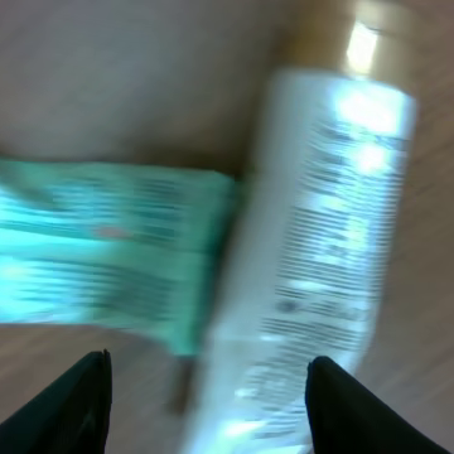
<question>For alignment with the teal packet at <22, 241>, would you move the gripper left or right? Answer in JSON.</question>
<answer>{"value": "left"}</answer>
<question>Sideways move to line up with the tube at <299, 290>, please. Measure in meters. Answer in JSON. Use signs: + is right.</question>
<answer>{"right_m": 0.035}</answer>
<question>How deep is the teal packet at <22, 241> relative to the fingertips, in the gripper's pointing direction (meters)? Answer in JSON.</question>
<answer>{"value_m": 0.090}</answer>
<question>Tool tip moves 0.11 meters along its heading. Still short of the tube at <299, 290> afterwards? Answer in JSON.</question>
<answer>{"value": false}</answer>
